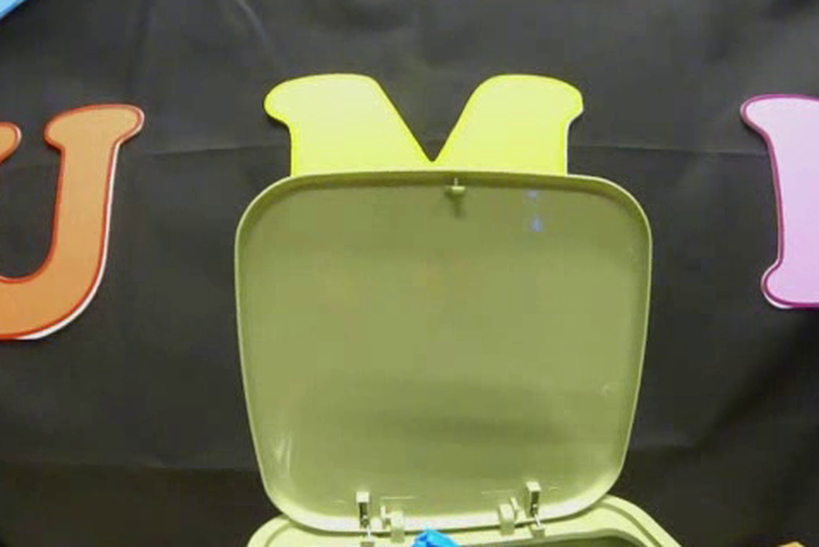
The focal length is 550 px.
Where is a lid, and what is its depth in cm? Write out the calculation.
Pixel: (442, 290)
Edge pixels: (240, 356), (644, 341)
Size in the image = sqrt((644 - 240)^2 + (356 - 341)^2) = 404 px
Actual size ≈ 19.3 cm
Depth = focal length * actual size / size in the image = 550 * 19.3 / 404 = 26.3 cm
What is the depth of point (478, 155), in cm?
60.3
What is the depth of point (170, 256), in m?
0.518
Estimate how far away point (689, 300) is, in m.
0.620
